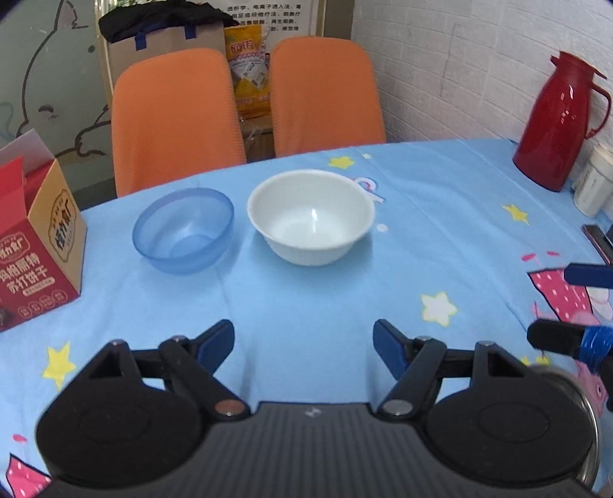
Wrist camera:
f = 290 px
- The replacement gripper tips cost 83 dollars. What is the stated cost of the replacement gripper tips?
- 83 dollars
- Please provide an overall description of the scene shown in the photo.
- A table covered with a light blue patterned cloth holds two bowls, a cardboard box, a red pitcher and several other items. Black robotic gripper parts with dark blue tips extend into the foreground and from the right edge. Two orange chairs stand behind the table, near a white brick-patterned wall.
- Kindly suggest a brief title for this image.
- Robotic Grippers at a Tabletop
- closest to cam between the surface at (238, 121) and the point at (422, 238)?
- The point at (422, 238).
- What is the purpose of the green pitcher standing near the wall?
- The pitcher is red, not green; its purpose is not shown.
